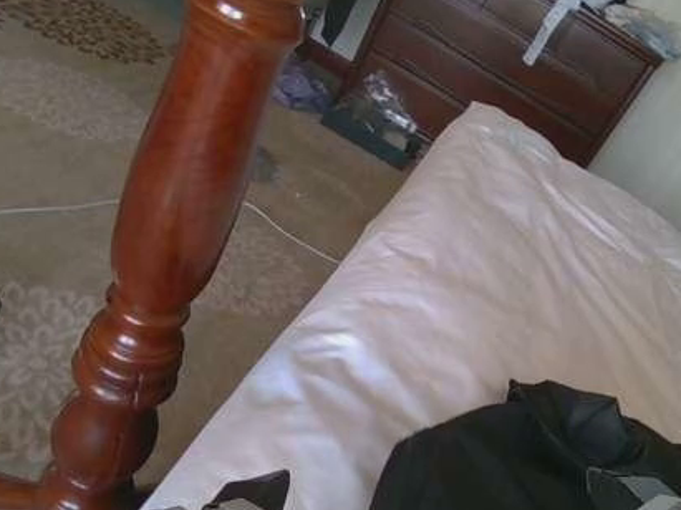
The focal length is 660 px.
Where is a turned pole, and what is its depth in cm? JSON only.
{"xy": [188, 179], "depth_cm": 53.0}
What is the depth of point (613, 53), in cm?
274.8
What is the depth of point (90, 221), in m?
1.56
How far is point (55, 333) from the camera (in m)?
1.25
